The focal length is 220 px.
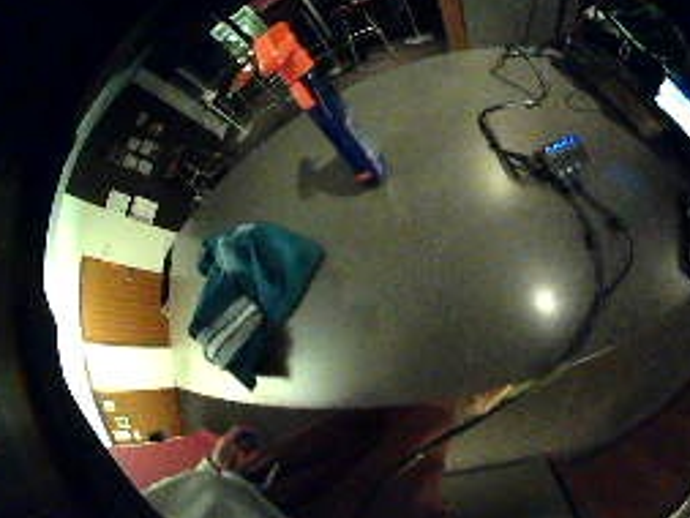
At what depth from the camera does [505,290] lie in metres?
0.188

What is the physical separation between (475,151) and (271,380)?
45.7 centimetres

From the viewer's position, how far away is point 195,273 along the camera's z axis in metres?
0.586

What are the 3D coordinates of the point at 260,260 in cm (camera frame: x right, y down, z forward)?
(-14.2, 0.2, 36.1)

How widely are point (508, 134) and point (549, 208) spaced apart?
13.3 cm

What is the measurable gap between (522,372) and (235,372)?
370 millimetres

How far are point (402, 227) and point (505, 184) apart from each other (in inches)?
5.79

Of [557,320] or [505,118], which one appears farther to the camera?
[505,118]

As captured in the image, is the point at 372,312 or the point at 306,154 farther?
the point at 306,154

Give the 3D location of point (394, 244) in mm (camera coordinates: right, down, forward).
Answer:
(61, -19, 273)

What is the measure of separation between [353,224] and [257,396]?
324 mm

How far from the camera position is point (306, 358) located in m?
0.290

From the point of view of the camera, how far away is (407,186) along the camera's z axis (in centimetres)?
28.8

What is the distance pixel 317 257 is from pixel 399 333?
0.155m

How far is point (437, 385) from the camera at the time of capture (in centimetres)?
19.6

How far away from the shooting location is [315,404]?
0.864ft

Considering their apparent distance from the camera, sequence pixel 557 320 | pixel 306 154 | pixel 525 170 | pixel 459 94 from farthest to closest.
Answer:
pixel 306 154
pixel 459 94
pixel 525 170
pixel 557 320

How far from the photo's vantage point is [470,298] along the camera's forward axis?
20.7 centimetres

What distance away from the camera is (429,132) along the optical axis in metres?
0.299

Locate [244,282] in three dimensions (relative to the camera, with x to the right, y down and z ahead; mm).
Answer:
(-177, 39, 368)

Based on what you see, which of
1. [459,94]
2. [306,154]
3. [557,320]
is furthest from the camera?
[306,154]

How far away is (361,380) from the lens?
0.242 m
